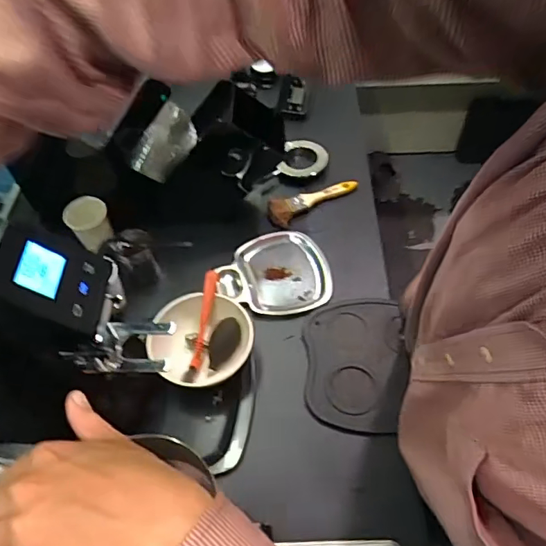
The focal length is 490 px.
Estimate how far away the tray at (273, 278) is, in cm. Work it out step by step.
Edge pixels: (215, 271), (331, 271)
Physical span ~ 19.0 cm
Apparent span = 331 - 215 = 116 px
Distance from the camera = focal length * physical span / apparent span = 490 * 19.0 / 116 = 80.3 cm
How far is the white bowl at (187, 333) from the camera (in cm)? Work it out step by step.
Edge pixels: (145, 340), (254, 340)
Physical span ~ 15.6 cm
Apparent span = 254 - 145 = 109 px
Distance from the camera = focal length * physical span / apparent span = 490 * 15.6 / 109 = 70.1 cm
